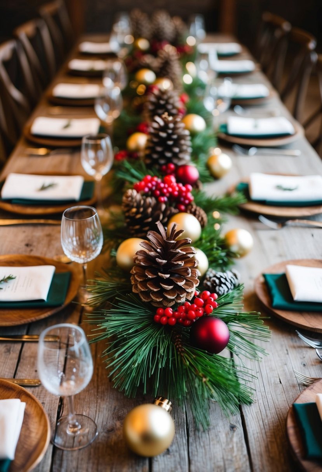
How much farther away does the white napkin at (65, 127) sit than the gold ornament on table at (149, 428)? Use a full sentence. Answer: Subtracting the depth of the gold ornament on table at (149, 428) from that of the white napkin at (65, 127) gives 3.3 ft.
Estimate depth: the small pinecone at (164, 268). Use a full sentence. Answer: In camera coordinates, the small pinecone at (164, 268) has a depth of 3.8 ft.
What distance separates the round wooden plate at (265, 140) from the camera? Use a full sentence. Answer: Along the camera's viewing axis, the round wooden plate at (265, 140) is 6.4 ft out.
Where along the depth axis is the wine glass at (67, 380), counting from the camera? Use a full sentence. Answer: From the look of it, the wine glass at (67, 380) is 3.2 ft from the camera.
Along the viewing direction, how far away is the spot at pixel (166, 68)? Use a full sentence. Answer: The z-distance from the camera to the spot at pixel (166, 68) is 7.3 ft.
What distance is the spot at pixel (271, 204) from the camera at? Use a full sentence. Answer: Relative to the camera, the spot at pixel (271, 204) sits at a depth of 5.2 ft.
